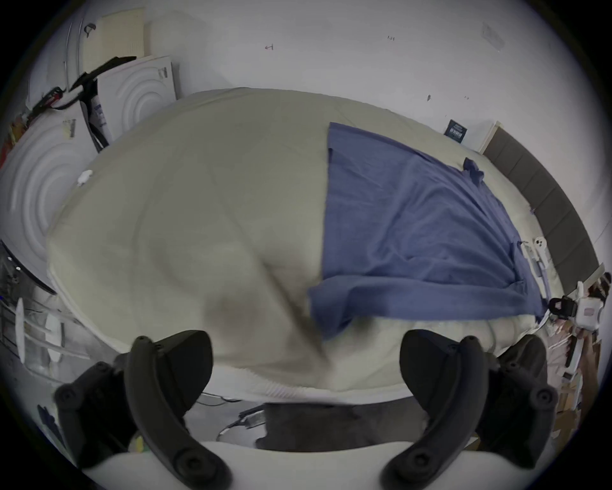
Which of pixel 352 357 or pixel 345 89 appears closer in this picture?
pixel 352 357

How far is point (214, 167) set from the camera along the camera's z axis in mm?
282

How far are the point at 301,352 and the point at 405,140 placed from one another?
607 mm

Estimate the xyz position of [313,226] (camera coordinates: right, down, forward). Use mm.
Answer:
(10, -25, 231)

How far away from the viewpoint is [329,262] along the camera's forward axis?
207 millimetres

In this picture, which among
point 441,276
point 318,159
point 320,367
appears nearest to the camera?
point 320,367

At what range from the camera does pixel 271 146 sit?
0.330 metres

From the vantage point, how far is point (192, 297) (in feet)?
0.548

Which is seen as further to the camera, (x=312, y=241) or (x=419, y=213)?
(x=419, y=213)

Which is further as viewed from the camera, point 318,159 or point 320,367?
point 318,159

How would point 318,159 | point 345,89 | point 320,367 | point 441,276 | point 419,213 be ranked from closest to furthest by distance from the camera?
point 320,367, point 441,276, point 419,213, point 318,159, point 345,89

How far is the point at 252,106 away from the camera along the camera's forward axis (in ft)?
1.601

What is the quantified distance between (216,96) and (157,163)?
2.145 feet

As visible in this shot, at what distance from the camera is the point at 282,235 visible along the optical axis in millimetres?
218

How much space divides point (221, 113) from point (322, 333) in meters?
0.666

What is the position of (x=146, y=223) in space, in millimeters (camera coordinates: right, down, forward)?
(-242, -34, 204)

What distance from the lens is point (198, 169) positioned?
0.908 feet

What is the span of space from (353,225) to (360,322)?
126 mm

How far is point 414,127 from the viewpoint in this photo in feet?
1.886

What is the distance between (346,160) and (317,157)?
0.057 metres

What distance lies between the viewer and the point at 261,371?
0.142 m

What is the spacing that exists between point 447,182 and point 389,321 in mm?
405

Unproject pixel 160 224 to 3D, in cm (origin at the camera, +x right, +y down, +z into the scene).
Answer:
(-21.1, -3.1, 20.7)
